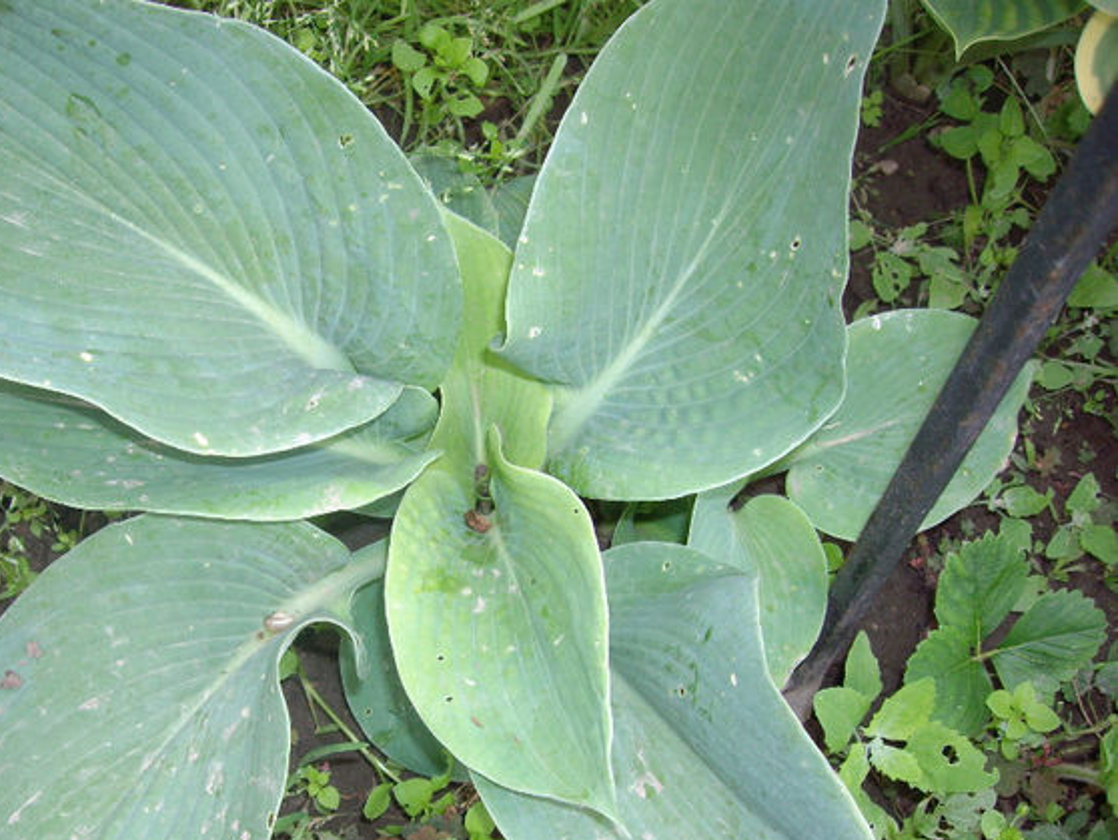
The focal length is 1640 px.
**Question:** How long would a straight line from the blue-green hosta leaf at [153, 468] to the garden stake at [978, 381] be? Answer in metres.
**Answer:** 0.37 m

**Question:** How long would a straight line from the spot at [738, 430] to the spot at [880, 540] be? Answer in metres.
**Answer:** 0.08 m

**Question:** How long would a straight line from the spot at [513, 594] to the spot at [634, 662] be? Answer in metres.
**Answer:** 0.06 m

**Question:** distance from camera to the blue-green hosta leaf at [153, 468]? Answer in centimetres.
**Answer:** 78 cm

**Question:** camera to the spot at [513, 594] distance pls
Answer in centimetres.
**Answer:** 73 cm

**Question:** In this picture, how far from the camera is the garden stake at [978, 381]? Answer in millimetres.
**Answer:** 654 mm

